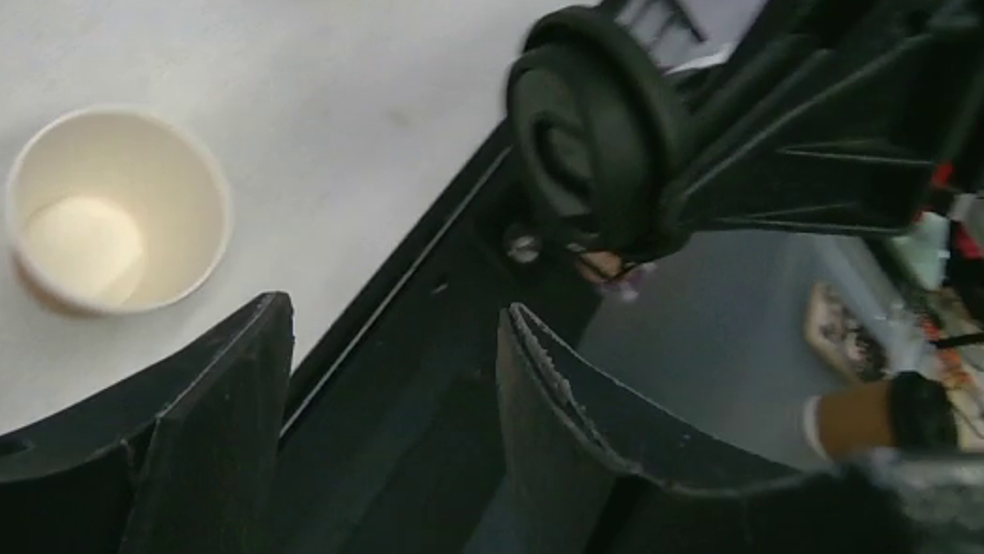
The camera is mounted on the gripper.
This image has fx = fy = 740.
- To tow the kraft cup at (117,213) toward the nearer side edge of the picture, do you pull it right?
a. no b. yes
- a
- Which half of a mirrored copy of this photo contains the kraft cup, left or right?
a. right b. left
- a
